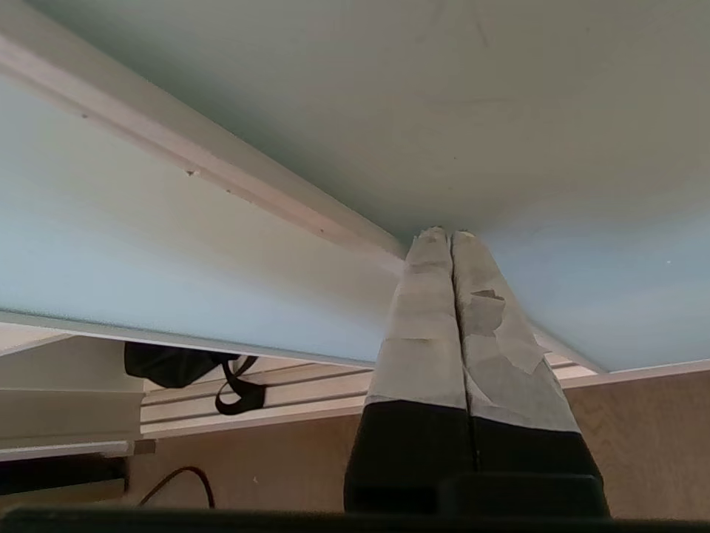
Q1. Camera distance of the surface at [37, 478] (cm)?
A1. 115 cm.

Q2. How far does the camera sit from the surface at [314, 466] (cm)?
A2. 100 cm.

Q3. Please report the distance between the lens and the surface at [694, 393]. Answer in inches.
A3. 27 in.

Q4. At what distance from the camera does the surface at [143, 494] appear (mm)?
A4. 1227 mm.

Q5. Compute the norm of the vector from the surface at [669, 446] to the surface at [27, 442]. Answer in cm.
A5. 117 cm.

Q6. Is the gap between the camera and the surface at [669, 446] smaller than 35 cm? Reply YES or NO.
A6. NO.

